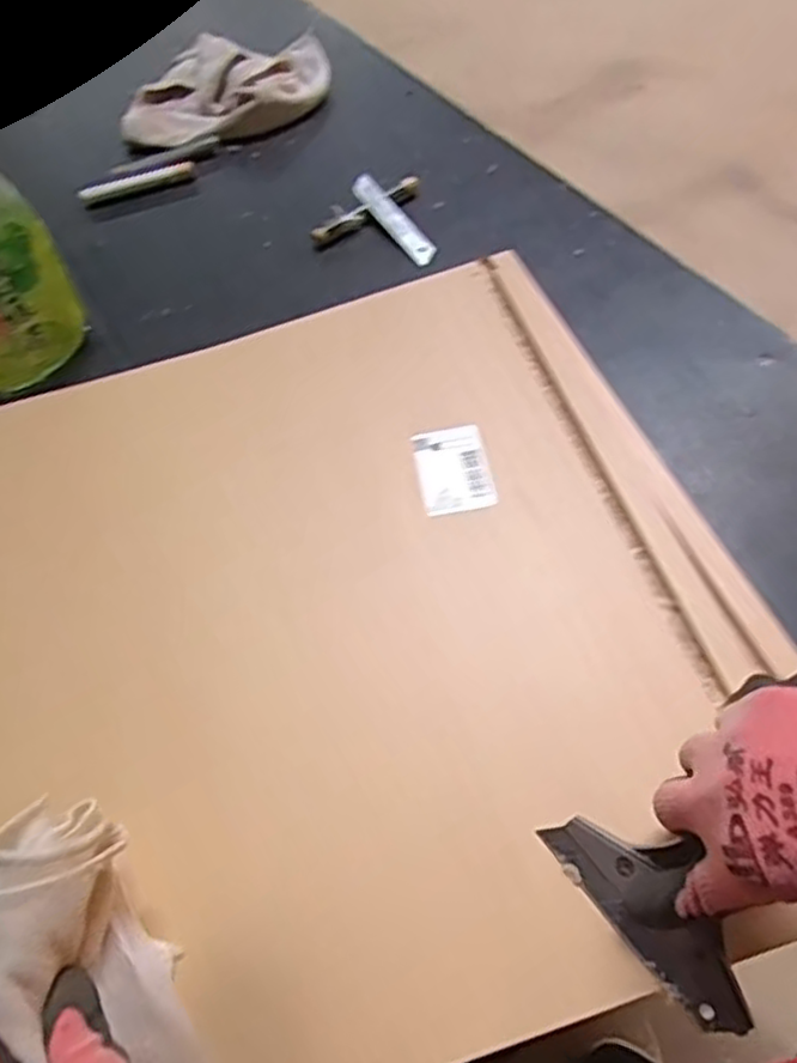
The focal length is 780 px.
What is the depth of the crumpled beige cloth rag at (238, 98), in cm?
73.1
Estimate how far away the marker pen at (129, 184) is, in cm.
68.7
